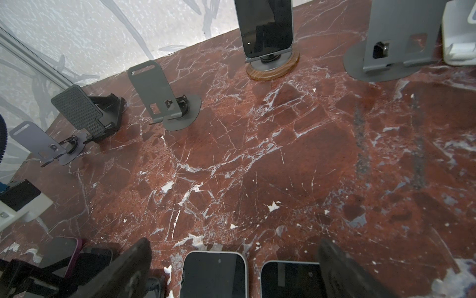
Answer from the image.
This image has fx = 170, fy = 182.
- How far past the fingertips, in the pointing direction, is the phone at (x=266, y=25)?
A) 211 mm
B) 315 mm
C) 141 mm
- A
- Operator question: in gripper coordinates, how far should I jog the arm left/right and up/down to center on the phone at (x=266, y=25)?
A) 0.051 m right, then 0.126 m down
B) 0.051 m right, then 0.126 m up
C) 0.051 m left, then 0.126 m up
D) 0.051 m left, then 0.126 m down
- B
